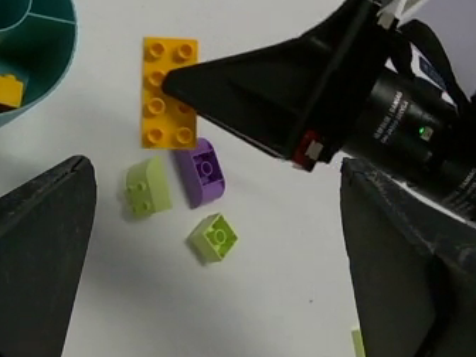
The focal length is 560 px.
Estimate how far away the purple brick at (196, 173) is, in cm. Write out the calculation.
Physical span ~ 4.0 cm
Opposite edges: (180, 179), (218, 165)
Apparent span = sqrt((218 - 180)**2 + (179 - 165)**2) = 40 px
Distance = focal length * physical span / apparent span = 560 * 4.0 / 40 = 56.0 cm
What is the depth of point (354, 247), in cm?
12.8
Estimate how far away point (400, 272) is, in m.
0.093
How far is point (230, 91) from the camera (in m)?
0.311
